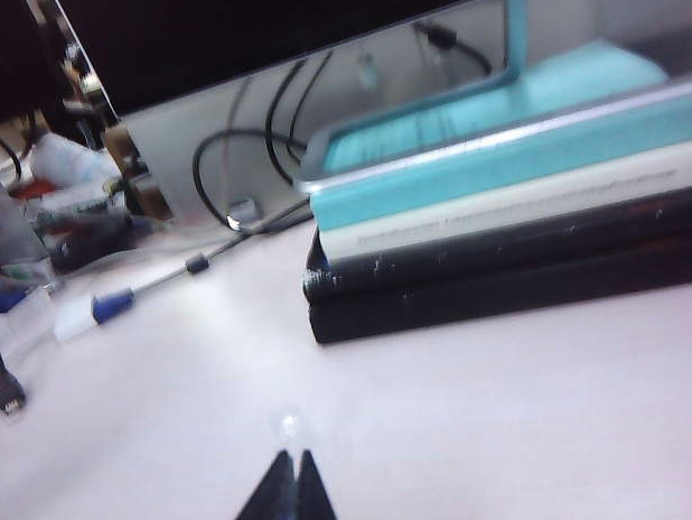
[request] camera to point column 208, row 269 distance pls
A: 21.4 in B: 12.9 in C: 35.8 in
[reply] A: 21.4 in
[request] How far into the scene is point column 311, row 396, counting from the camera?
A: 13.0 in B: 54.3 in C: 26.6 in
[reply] A: 13.0 in
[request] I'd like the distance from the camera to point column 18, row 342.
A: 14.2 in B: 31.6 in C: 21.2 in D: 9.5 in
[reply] C: 21.2 in
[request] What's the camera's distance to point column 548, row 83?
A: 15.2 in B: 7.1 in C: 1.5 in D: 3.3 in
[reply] A: 15.2 in
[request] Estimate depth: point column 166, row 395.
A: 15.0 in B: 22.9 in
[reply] A: 15.0 in
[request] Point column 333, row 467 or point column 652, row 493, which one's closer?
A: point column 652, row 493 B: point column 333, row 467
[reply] A: point column 652, row 493
